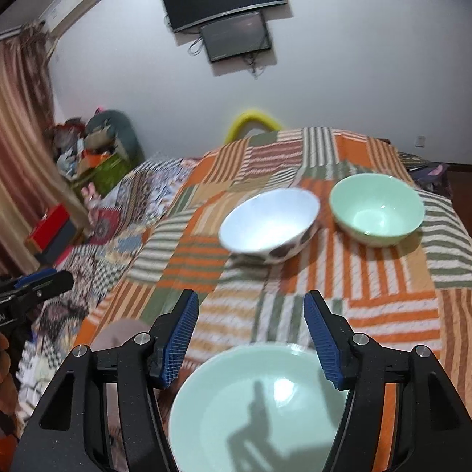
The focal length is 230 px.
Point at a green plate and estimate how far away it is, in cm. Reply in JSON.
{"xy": [256, 410], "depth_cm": 18.3}
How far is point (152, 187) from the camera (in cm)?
90.7
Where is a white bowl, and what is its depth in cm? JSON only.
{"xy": [271, 225], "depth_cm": 35.5}
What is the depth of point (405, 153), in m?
1.21
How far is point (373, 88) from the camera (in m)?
1.06
